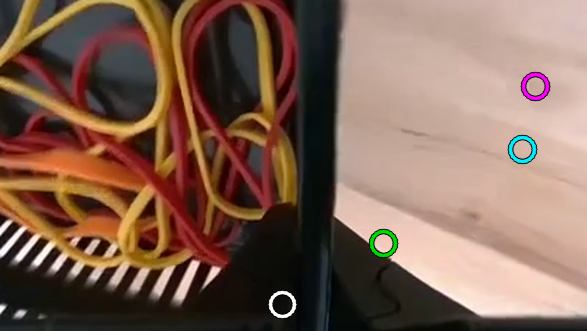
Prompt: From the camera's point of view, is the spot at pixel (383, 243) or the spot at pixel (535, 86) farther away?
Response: The more distant is the spot at pixel (383, 243).

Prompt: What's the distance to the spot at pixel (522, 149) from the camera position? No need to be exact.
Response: That's 162 millimeters.

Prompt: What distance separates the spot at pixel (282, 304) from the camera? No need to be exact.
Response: About 64 millimeters.

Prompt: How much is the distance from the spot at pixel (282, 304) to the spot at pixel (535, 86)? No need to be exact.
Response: 126 millimeters or so.

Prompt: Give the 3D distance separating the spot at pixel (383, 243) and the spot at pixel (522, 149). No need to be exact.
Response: They're about 65 millimeters apart.

